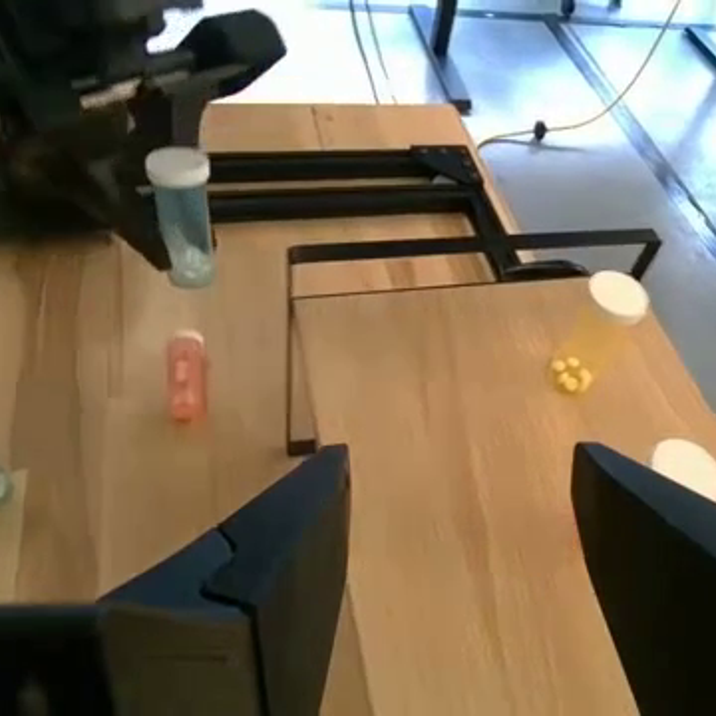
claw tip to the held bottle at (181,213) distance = 8.7 inches.
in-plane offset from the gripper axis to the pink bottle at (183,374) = Left by 6.6 inches; down by 4.3 inches.
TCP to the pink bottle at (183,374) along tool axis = 12.3 inches.
